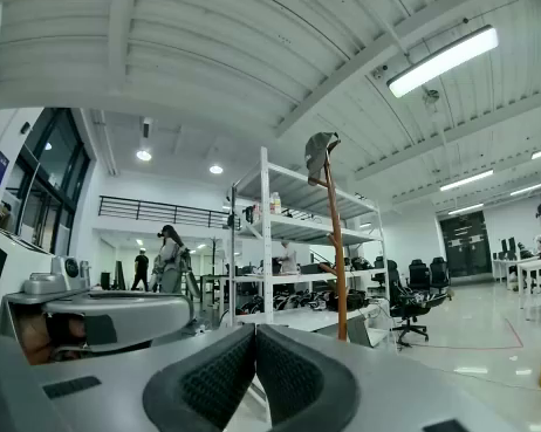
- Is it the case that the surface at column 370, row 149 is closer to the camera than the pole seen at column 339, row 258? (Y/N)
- N
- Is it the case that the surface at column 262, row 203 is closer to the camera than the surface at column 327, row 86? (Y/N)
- Y
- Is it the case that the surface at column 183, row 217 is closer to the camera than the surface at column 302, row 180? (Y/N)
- N
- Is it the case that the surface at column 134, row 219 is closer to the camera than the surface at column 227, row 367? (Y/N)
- N
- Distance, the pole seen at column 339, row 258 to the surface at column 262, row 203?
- 0.64 metres
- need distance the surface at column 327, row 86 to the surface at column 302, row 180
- 1.02 metres
